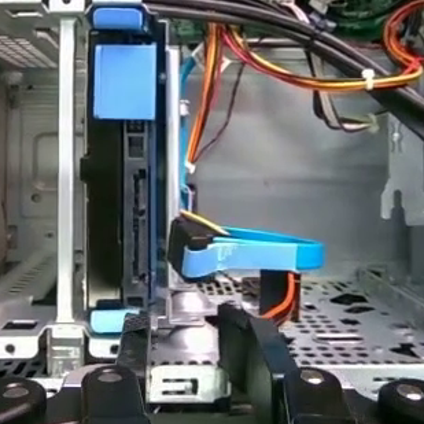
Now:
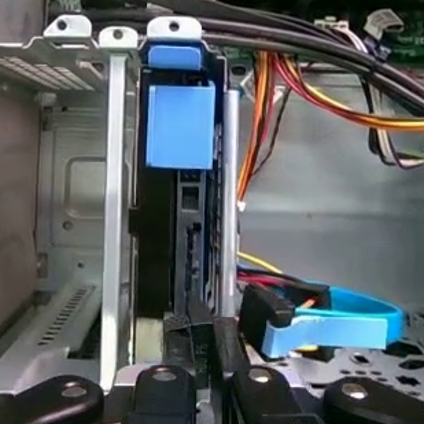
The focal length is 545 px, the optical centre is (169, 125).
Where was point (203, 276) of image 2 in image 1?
[149, 218]
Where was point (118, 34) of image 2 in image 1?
[67, 0]
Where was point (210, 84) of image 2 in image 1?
[152, 44]
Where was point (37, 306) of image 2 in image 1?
[7, 273]
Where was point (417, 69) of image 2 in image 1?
[361, 41]
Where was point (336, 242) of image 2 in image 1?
[291, 206]
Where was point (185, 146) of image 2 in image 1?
[129, 99]
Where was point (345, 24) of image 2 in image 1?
out of view
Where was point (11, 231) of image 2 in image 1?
out of view
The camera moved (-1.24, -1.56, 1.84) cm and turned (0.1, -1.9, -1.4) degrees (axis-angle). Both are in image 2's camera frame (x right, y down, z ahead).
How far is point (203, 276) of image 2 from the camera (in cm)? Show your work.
In image 1: (149, 218)
Lens distortion: small
Corrected for the turn = (149, 218) rotated by (-0.1, 1.9, 1.4) degrees = (165, 219)
Shift in y = 219 - 276 = -57 px
Pixels from centre = 219 - 125 = 94 px
Depth = (focal length × move down - pixels from centre × move ahead) / shift = (545 × (-1.56) - 94 × 1.84) / (-57) = (-850.2 - 172.96) / (-57) = -1023.16 / (-57) = 18.0 cm
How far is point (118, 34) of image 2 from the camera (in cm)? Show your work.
In image 1: (67, 0)
Lens distortion: small
Corrected for the turn = (67, 0) rotated by (-0.1, 1.9, 1.4) degrees = (89, -1)
Shift in y = -1 - 34 = -35 px
Pixels from centre = -1 - 125 = -126 px
Depth = (focal length × move down - pixels from centre × move ahead) / shift = (545 × (-1.56) - (-126) × 1.84) / (-35) = (-850.2 - (-231.84)) / (-35) = -618.36 / (-35) = 17.7 cm
